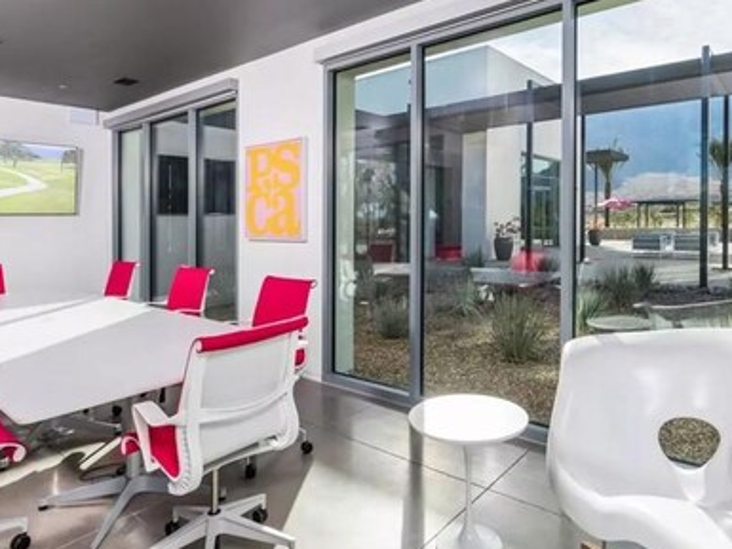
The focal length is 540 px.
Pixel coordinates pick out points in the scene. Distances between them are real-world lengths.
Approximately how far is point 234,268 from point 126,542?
338cm

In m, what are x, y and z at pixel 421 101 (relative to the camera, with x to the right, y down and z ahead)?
(0.40, -1.24, 3.86)

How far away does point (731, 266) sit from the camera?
2682 millimetres

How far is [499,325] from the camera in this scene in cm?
376

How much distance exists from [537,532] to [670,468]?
0.66 meters

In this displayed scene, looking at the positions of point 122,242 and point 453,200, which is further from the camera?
point 122,242

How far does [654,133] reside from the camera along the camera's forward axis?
2874 millimetres

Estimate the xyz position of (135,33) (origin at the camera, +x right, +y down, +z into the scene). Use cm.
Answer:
(-181, -189, 428)

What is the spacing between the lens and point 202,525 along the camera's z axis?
6.95 feet

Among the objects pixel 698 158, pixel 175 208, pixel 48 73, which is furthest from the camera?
pixel 175 208

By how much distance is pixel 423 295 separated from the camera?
3944 mm

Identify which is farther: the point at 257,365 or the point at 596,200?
the point at 596,200

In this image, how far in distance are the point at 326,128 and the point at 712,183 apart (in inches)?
109

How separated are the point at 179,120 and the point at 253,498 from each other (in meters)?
4.91

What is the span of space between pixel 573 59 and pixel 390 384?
8.52 ft

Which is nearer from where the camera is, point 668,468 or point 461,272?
point 668,468

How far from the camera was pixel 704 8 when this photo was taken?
2.72 m

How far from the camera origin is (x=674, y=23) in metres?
2.81

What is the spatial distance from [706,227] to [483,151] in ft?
4.74

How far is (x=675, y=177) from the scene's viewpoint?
282 centimetres

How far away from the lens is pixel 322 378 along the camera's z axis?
15.1 feet

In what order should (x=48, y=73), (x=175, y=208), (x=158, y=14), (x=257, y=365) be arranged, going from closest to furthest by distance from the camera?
(x=257, y=365) → (x=158, y=14) → (x=48, y=73) → (x=175, y=208)

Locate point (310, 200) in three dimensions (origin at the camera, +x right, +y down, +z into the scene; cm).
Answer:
(-46, -62, 454)
